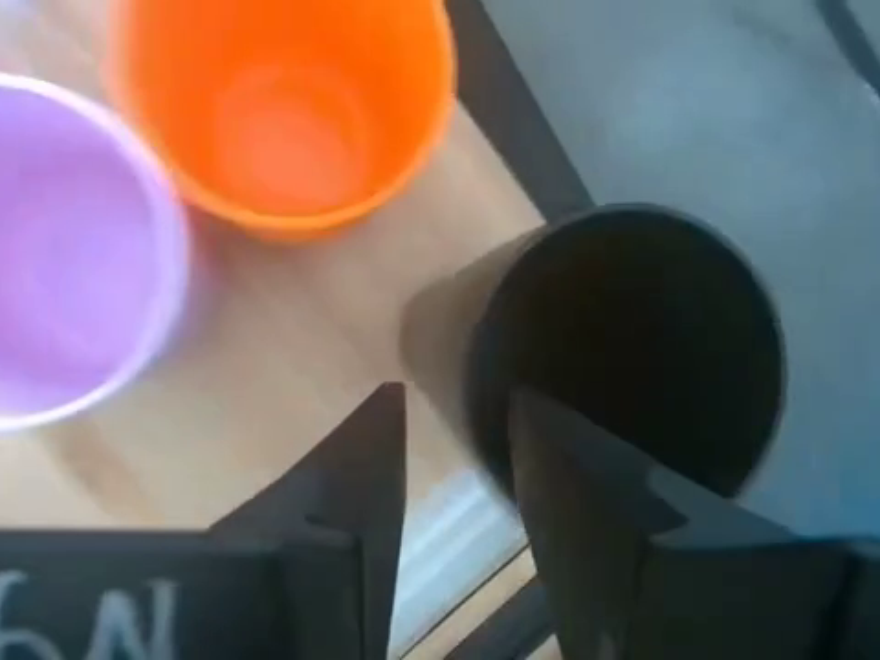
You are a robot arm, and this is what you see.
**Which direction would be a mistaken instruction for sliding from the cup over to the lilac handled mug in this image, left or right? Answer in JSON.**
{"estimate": "right"}

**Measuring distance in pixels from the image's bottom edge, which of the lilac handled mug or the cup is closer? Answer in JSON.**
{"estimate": "the lilac handled mug"}

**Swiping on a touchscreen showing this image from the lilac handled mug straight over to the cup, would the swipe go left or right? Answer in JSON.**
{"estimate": "right"}

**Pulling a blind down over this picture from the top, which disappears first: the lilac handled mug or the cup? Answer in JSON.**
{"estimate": "the cup"}

